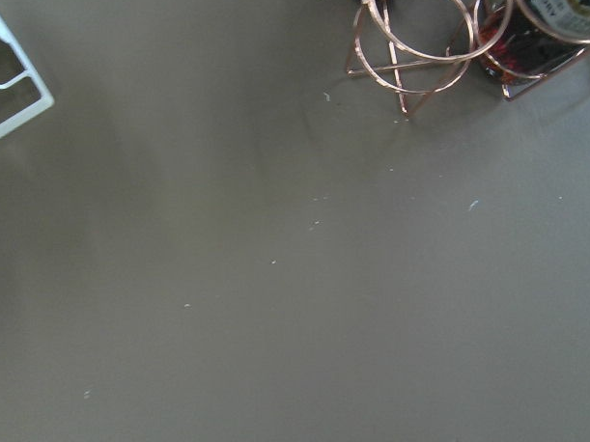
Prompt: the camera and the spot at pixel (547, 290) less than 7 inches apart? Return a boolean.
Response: false

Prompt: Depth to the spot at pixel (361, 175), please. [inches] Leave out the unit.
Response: 14.8

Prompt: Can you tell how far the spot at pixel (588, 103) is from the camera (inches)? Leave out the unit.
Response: 15.1

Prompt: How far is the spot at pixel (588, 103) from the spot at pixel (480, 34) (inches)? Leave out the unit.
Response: 4.6

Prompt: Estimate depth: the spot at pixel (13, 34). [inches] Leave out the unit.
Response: 14.8

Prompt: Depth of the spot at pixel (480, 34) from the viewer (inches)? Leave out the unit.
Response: 14.2

